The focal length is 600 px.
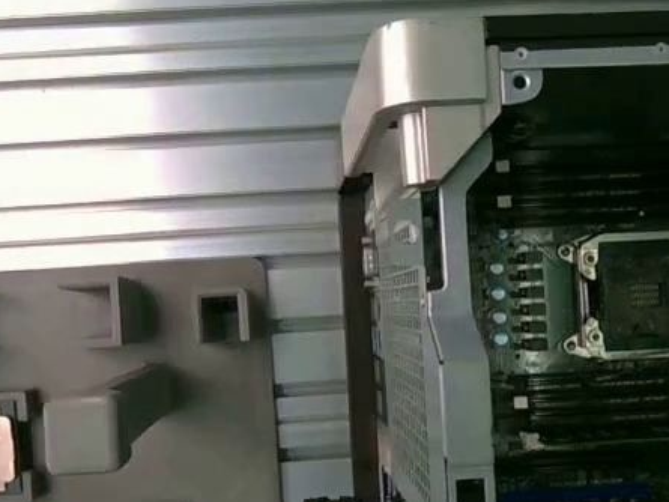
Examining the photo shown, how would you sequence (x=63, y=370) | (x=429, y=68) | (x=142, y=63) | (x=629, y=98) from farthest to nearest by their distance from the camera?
1. (x=142, y=63)
2. (x=63, y=370)
3. (x=629, y=98)
4. (x=429, y=68)

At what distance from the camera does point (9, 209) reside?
0.360m

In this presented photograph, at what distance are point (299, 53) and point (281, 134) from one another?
53 mm

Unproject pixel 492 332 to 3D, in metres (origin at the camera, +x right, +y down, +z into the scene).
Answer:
(0.093, 0.049, 0.355)

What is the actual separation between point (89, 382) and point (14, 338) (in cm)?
5.3

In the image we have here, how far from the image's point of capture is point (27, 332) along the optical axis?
0.346 m

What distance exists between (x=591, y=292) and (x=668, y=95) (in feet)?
0.432

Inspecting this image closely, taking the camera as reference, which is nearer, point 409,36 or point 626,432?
point 409,36

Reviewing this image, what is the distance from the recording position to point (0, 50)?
368 millimetres

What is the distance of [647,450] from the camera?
358 mm

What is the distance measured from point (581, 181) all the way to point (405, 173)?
0.631 feet

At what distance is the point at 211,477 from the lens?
34.8 cm

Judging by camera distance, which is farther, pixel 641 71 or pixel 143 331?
pixel 143 331

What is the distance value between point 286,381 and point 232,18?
0.753 feet

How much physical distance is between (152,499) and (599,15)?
1.087ft

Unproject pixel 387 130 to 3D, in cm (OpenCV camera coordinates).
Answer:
(2.0, -4.7, 23.8)

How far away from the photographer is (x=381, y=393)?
0.332 m

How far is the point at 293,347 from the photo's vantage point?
1.197ft

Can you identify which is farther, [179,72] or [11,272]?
[179,72]

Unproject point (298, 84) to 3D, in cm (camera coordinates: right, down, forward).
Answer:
(-2.3, -10.4, 38.0)

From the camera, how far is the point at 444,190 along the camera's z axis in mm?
223

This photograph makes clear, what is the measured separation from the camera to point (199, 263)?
0.361 metres

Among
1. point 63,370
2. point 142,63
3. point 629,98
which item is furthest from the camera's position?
point 142,63
